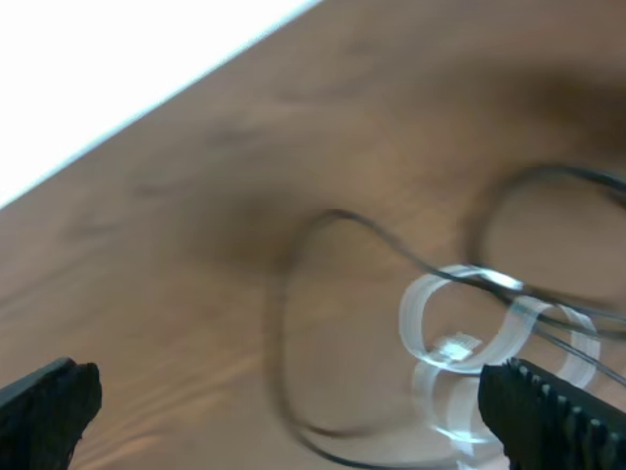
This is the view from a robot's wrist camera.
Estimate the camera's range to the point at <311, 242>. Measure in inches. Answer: It's 17.1 in away.
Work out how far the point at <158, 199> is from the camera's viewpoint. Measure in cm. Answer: Close to 47.9 cm.
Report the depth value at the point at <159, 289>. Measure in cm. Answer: Its depth is about 43.9 cm.
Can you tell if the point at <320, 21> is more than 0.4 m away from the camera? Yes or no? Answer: Yes
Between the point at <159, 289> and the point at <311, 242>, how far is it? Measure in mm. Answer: That's roughly 167 mm.
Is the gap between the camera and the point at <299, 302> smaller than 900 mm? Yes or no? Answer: Yes
